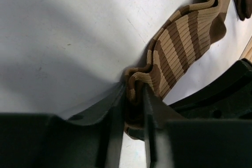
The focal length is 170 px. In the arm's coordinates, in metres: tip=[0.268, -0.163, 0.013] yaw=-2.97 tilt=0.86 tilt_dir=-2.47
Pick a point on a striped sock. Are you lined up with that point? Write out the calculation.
Striped sock: pixel (185, 39)
Spot straight below the gripper: (134, 85)
Offset right in the image ~ 0.075 m
Offset up in the image ~ 0.023 m
Image right, in the arm's axes = (cos(yaw), sin(yaw)) = (cos(-2.97), sin(-2.97)) = (-0.985, -0.171)
Image up, in the arm's axes = (-sin(yaw), cos(yaw)) = (0.171, -0.985)
Move = offset right * image right + offset up * image up = 0.075 * (-0.985, -0.171) + 0.023 * (0.171, -0.985) = (-0.070, -0.035) m
Goal = tip + move = (0.268, -0.163) + (-0.070, -0.035) = (0.198, -0.198) m
Distance to move = sqrt((-0.070)**2 + (-0.035)**2) = 0.078 m
Lined up (within 0.02 m)? 0.078 >= 0.02, so no
